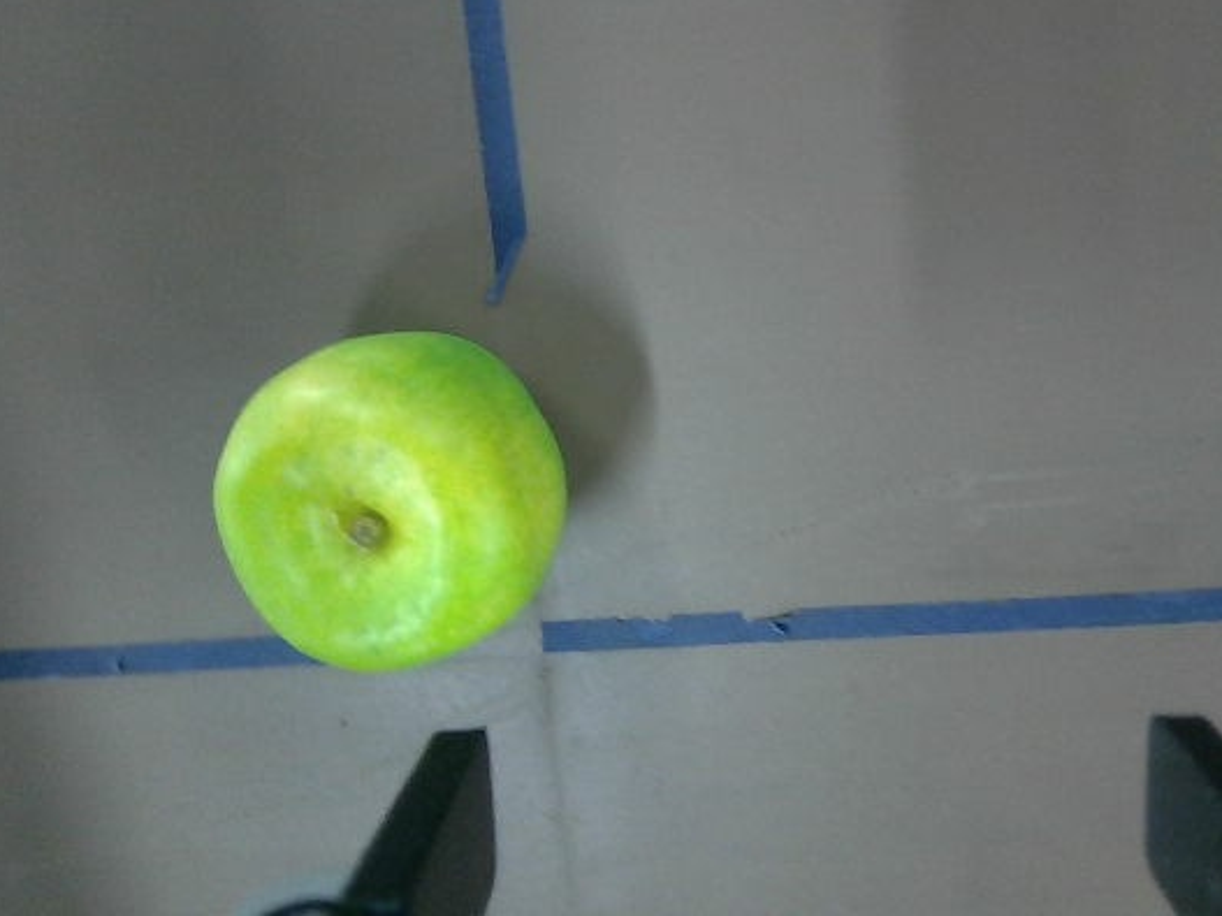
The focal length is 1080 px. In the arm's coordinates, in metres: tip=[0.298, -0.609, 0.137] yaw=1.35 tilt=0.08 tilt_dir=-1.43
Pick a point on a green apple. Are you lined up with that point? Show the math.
Green apple: pixel (390, 492)
Where the gripper would land: (813, 495)
Gap right in the image ≈ -0.094 m
Gap up in the image ≈ 0.019 m
Image right, in the arm's axes = (cos(yaw), sin(yaw)) = (cos(1.35), sin(1.35)) = (0.219, 0.976)
Image up, in the arm's axes = (-sin(yaw), cos(yaw)) = (-0.976, 0.219)
Move = gap right × image right + gap up × image up = -0.094 × (0.219, 0.976) + 0.019 × (-0.976, 0.219) = (-0.039, -0.088) m
Target = tip + move = (0.298, -0.609) + (-0.039, -0.088) = (0.259, -0.697) m
Length of the move = √((-0.039)² + (-0.088)²) = 0.096 m
Lined up (within 0.02 m)? 0.096 ≥ 0.02, so no
